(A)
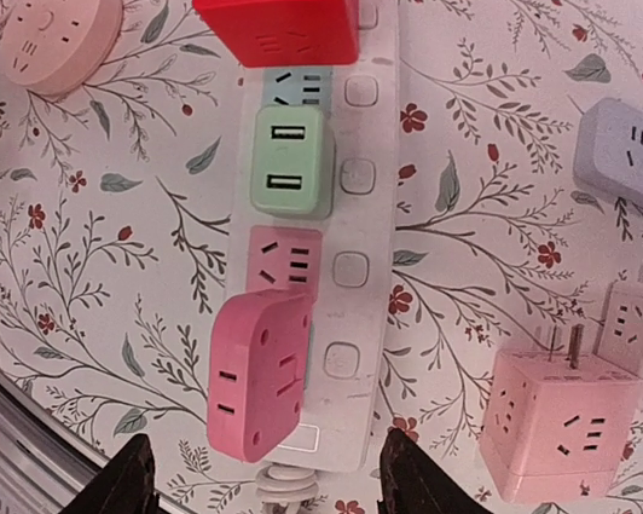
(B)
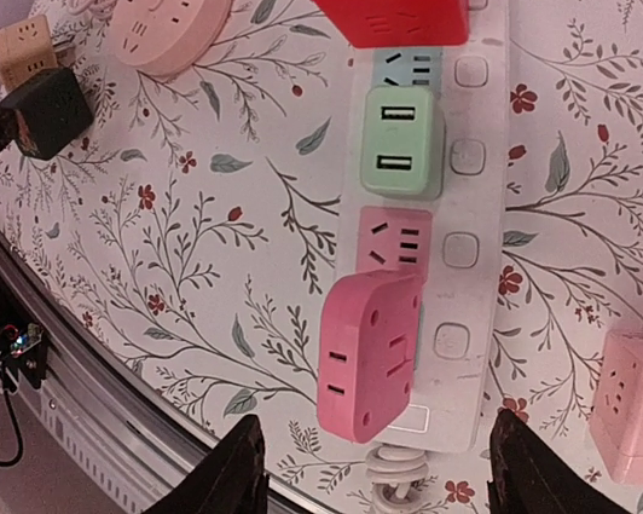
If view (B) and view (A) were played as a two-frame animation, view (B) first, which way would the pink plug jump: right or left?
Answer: left
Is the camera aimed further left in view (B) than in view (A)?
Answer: yes
